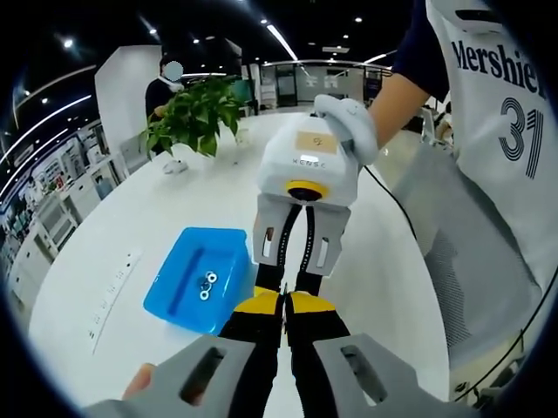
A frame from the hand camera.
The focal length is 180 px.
Find the real distance, not the image one, between the point at (377,181) and the potted plant at (198,117). Roughly is fine. -> 21 inches
Find the real distance, not the image one, between the point at (141,294) and the point at (223,239). Roughly is fine. -> 8 inches
Find the real distance, not the image one, between the point at (173,265) and the point at (391,160). Roughly is fine. -> 122 inches
Find the real distance, not the image one, between the point at (358,69) and the point at (194,261). Roughly is fine. -> 280 inches
How much farther than the point at (194,261) is the potted plant at (198,117) from the camera? Roughly is fine. -> 5 inches
Quick sanity check: the point at (391,160) more than 190 inches out from the camera? Yes or no? -> no
Find the depth of the point at (173,265). Roughly is fine. -> 10 inches
